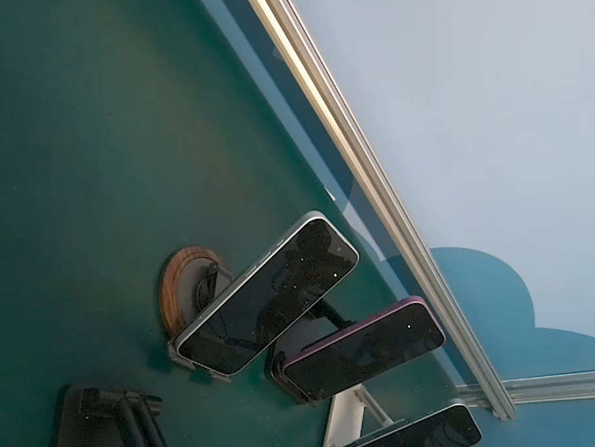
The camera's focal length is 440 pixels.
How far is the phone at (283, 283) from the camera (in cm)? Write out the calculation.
Actual size ≈ 14.5 cm
Edge pixels: (196, 365), (339, 232)
Size in pixels = √((339 − 196)² + (365 − 232)²) = 195 px
Distance = focal length × actual size / size in pixels = 440 × 14.5 / 195 = 32.7 cm
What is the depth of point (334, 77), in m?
0.504
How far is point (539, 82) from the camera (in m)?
0.465
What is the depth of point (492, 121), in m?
0.505
